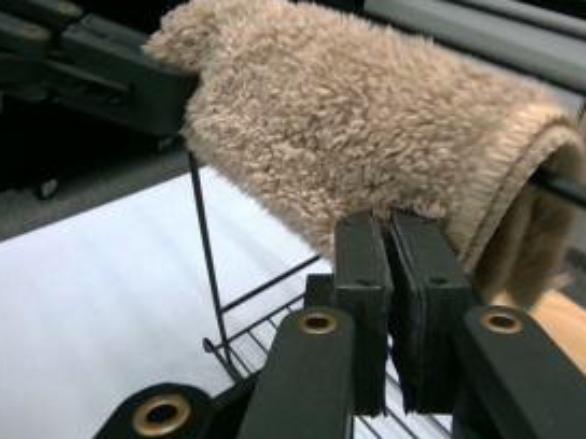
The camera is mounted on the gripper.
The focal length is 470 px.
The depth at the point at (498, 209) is 0.111 m.
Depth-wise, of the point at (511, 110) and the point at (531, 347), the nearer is the point at (531, 347).
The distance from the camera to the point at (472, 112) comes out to 0.114 m.
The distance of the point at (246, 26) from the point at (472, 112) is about 0.080 m.
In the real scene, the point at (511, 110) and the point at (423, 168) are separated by 0.026 m, point to point.
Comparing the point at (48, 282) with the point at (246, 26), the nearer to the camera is the point at (246, 26).
